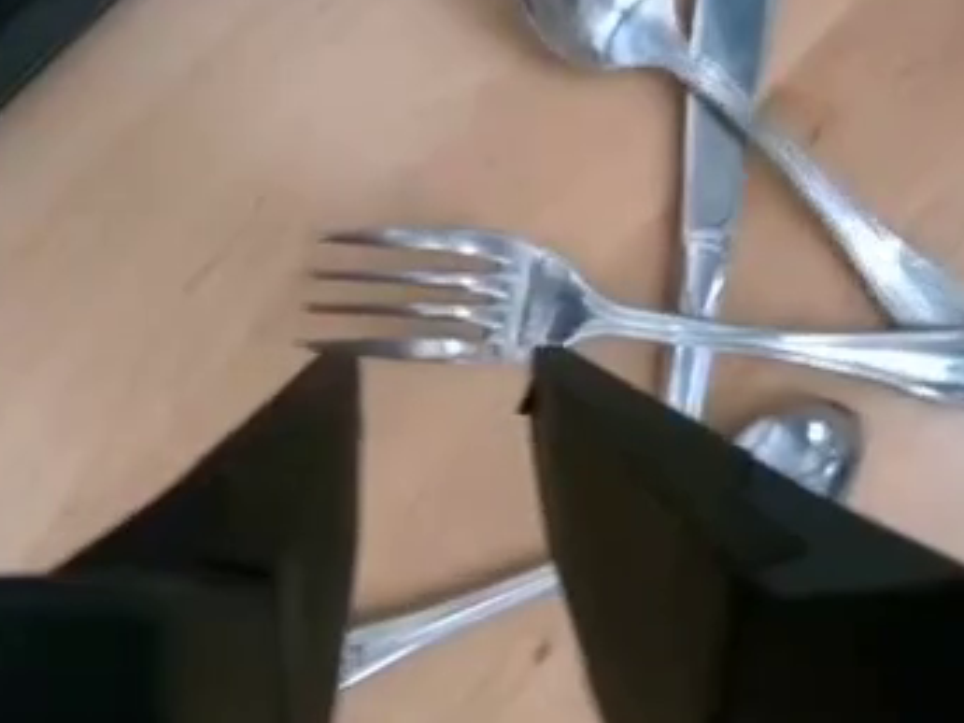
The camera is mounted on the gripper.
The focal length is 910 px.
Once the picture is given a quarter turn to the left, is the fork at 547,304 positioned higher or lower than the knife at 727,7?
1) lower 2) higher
1)

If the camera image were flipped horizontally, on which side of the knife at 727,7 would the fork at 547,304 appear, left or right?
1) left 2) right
2)

